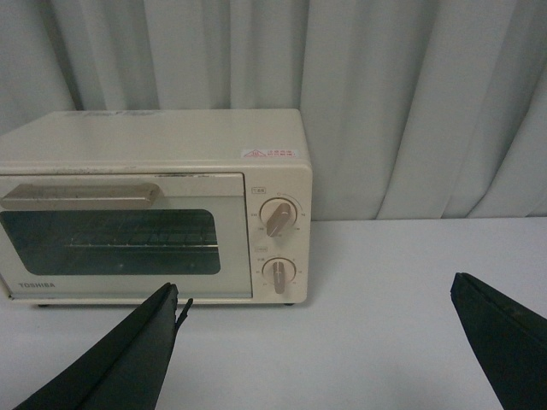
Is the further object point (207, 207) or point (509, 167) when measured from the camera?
point (509, 167)

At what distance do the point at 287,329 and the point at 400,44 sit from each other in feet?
1.289

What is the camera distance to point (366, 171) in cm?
55.0

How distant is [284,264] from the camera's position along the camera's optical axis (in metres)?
0.369

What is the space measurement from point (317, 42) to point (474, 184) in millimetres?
349

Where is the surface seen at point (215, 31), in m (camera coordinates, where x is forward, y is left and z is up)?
(0.432, 0.074, 0.227)

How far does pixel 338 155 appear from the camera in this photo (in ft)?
1.740

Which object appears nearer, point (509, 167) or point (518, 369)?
point (518, 369)

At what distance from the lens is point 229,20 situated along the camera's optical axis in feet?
1.397

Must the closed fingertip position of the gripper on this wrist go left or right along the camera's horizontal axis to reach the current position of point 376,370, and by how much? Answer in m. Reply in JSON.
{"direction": "right", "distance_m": 0.101}

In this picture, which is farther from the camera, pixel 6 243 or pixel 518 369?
pixel 6 243

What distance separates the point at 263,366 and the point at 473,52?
0.450 m

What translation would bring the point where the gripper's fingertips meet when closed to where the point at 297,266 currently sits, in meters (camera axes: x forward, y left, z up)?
(0.272, -0.018, -0.041)

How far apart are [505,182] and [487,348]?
567mm

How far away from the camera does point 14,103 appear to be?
0.480 metres

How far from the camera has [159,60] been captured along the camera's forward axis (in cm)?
44.4

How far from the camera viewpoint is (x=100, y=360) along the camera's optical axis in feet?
0.226

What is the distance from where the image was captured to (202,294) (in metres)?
0.398

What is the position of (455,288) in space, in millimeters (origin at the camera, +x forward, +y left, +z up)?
(100, -54, -23)

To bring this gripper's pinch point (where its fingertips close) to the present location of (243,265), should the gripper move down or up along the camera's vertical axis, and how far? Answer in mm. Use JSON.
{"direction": "down", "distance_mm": 39}

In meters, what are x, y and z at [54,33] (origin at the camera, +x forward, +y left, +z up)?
(0.454, 0.296, 0.237)

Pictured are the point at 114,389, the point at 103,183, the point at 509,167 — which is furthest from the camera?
the point at 509,167

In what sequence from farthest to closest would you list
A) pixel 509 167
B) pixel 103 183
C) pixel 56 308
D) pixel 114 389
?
pixel 509 167, pixel 56 308, pixel 103 183, pixel 114 389

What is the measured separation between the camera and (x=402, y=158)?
51.8 cm

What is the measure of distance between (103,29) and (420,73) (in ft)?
1.344

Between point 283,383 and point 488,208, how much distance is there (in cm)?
47.0

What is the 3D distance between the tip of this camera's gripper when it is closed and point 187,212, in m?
0.260
